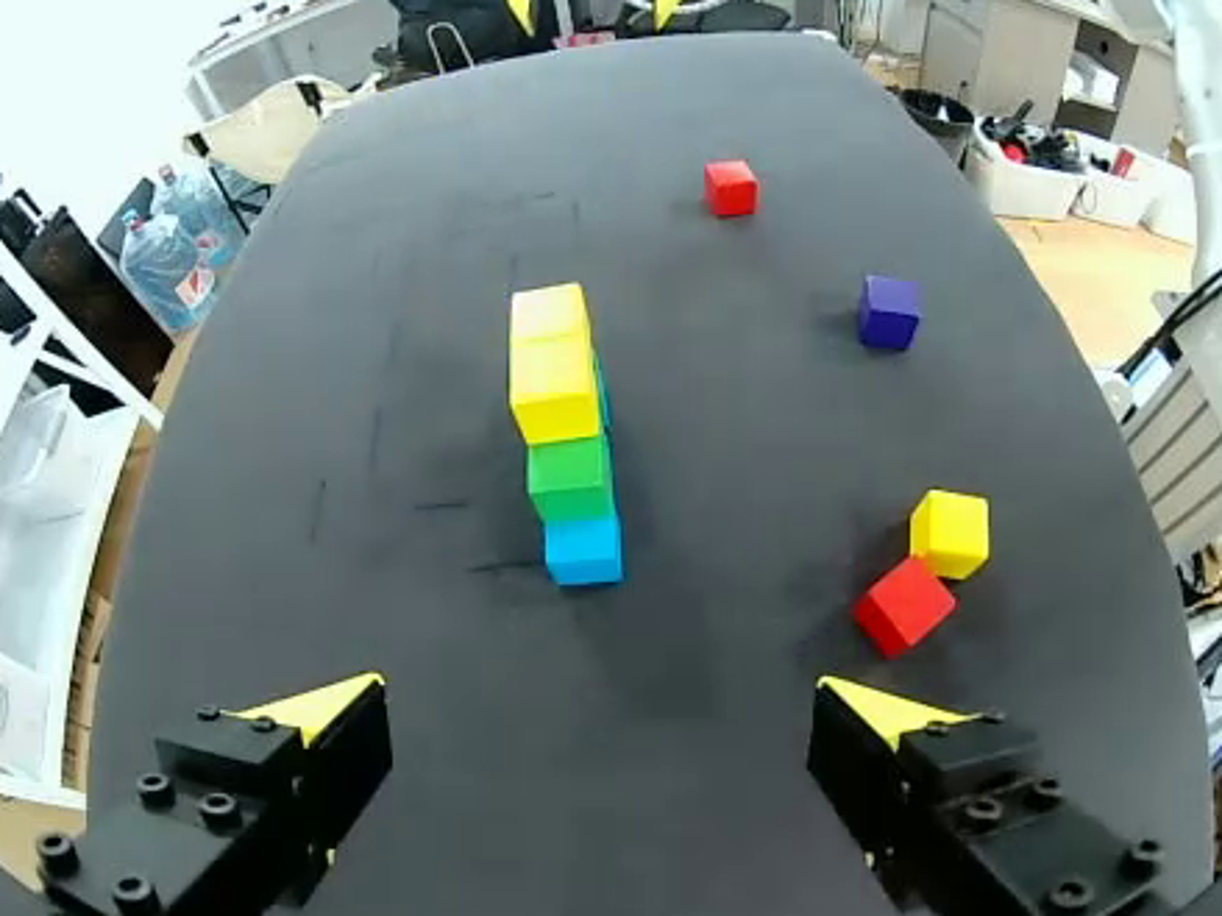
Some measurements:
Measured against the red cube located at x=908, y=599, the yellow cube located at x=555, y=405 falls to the left in the image.
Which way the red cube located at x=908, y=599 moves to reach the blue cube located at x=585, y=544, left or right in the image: left.
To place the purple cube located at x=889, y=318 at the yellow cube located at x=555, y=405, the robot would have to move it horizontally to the left in the image.
